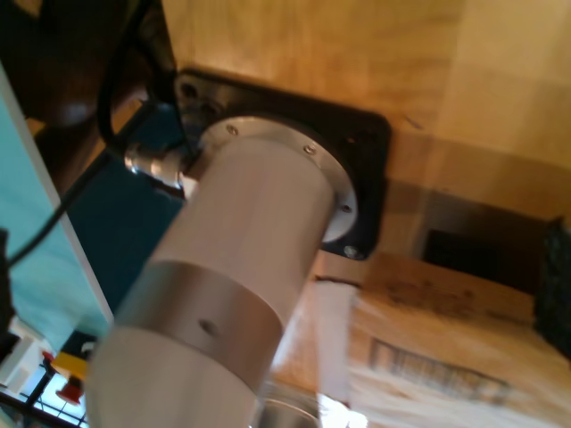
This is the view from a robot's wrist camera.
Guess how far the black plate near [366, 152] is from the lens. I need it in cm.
34.8
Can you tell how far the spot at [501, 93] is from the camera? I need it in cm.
29.0
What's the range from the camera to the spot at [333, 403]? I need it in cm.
52.5
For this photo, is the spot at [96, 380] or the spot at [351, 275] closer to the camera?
spot at [96, 380]
